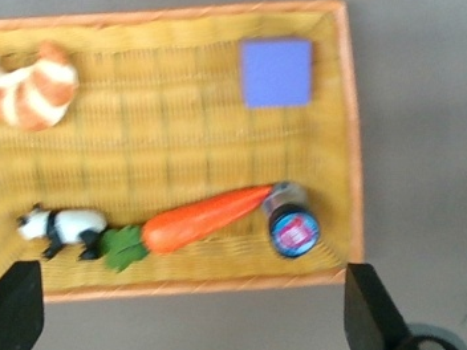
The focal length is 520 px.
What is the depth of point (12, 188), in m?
0.56
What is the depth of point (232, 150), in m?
0.56
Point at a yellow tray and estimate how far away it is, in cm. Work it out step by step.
Pixel: (158, 134)
Edge pixels: (135, 12), (153, 294)
Size in the image = sqrt((153 - 135)^2 + (294 - 12)^2) = 283 px
Actual size: about 27.8 cm
Depth = focal length * actual size / size in the image = 520 * 27.8 / 283 = 51.1 cm
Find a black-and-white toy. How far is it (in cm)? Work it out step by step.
Pixel: (64, 227)
Edge pixels: (19, 229), (100, 237)
Size in the image = sqrt((100 - 19)^2 + (237 - 229)^2) = 81 px
Actual size: about 8.5 cm
Depth = focal length * actual size / size in the image = 520 * 8.5 / 81 = 54.6 cm
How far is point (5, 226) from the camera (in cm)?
54.7
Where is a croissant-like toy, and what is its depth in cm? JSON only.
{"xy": [28, 97], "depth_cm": 49.2}
